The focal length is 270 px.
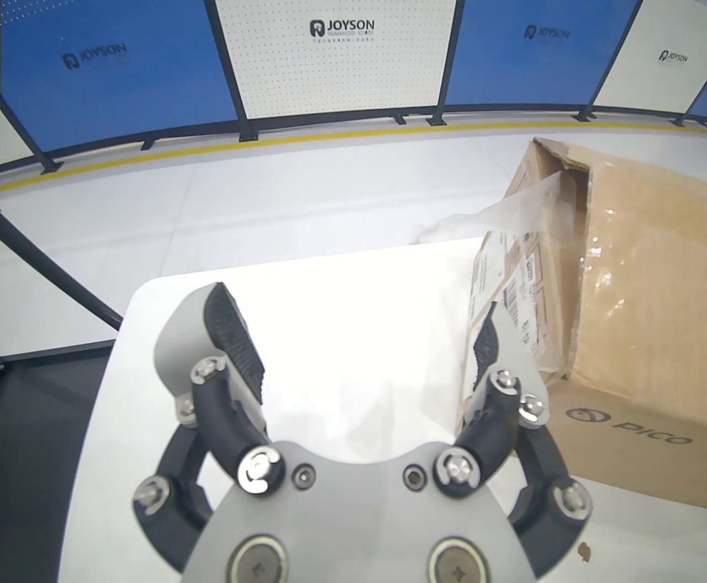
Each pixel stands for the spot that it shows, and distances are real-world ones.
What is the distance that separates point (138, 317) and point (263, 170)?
1.649 meters

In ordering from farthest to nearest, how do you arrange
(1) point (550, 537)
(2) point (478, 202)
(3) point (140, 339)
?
(2) point (478, 202) > (3) point (140, 339) > (1) point (550, 537)

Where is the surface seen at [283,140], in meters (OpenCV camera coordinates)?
(-0.576, -1.131, 1.935)

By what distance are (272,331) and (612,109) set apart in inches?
142.53

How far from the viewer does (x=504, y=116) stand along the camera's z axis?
2234mm

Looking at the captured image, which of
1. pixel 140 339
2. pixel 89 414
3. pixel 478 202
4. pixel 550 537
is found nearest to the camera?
pixel 550 537

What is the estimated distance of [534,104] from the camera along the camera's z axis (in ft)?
7.041

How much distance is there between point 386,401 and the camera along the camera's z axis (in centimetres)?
25.7

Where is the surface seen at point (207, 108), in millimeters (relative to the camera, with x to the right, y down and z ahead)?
(-1043, -1253, 1727)

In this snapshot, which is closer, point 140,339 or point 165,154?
point 140,339

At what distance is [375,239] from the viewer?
1322 mm

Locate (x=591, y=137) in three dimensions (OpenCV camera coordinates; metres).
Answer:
(1.945, -1.297, 2.061)

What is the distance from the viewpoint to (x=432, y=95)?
198.0 centimetres

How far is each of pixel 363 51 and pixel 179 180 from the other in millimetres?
1471

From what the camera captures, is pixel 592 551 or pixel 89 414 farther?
pixel 89 414

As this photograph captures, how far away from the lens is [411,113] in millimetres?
2056

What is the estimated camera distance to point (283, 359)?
0.282 meters

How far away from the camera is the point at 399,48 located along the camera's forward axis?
1701 mm

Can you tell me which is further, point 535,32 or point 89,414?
point 535,32

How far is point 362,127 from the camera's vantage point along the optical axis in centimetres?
206.3

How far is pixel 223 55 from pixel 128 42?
0.526 metres

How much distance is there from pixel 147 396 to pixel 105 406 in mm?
43

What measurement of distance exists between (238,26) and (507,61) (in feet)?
6.155
